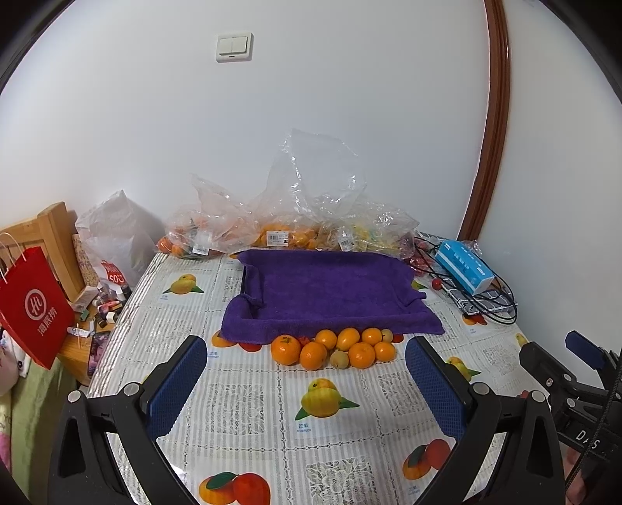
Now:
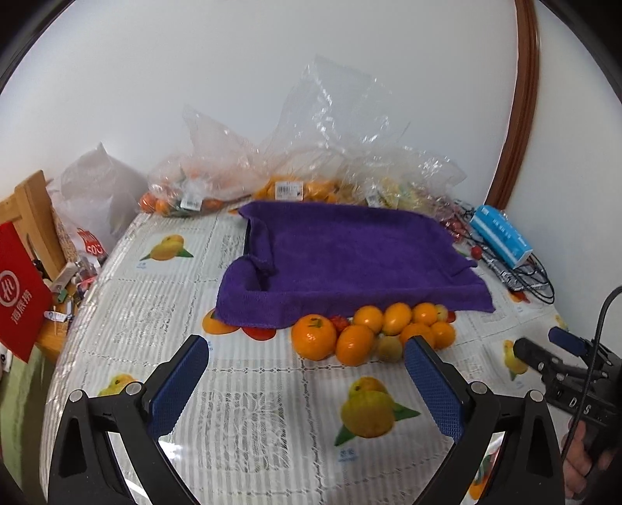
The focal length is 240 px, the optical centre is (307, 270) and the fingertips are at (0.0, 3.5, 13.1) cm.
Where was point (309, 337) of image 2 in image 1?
[281, 349]
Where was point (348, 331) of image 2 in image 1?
[307, 346]
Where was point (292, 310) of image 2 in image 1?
[272, 331]
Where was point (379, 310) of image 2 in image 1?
[333, 333]
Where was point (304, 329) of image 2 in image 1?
[278, 344]
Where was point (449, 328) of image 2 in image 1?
[390, 347]
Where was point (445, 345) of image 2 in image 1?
[388, 360]
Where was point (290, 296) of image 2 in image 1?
[270, 322]
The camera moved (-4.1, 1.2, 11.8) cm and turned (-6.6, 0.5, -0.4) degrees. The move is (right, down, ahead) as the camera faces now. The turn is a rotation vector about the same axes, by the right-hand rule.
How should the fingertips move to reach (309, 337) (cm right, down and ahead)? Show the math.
Match in image 1: (281, 349)
Lens distortion: small
With the camera's turn undone = (281, 349) rotated by (6.6, -0.5, 0.4) degrees = (279, 319)
Disparity in x = 279 - 309 = -30 px
Pixels from centre = 279 - 307 = -28 px
Depth = (focal length * move right - pixels from centre * move ahead) / disparity = (240 * (-4.1) - (-28) * 11.8) / (-30) = (-984 - (-330.4)) / (-30) = -653.6 / (-30) = 21.8 cm
Right of the camera ≈ 0.2 cm
Down from the camera ≈ 6.3 cm
Offset = (right, down, depth) - fingertips = (0.2, 6.3, 21.8) - (0.0, 3.5, 13.1) = (0.2, 2.8, 8.7) cm
Between the fingers? no
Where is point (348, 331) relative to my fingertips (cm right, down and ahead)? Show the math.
Match in image 1: (307, 346)
Lens distortion: small
With the camera's turn undone = (307, 346) rotated by (6.6, -0.5, 0.4) degrees = (305, 317)
Disparity in x = 305 - 348 = -43 px
Pixels from centre = 305 - 307 = -2 px
Depth = (focal length * move right - pixels from centre * move ahead) / disparity = (240 * (-4.1) - (-2) * 11.8) / (-43) = (-984 - (-23.6)) / (-43) = -960.4 / (-43) = 22.3 cm
Right of the camera ≈ 4.0 cm
Down from the camera ≈ 5.9 cm
Offset = (right, down, depth) - fingertips = (4.0, 5.9, 22.3) - (0.0, 3.5, 13.1) = (4.0, 2.4, 9.2) cm
Between the fingers? no
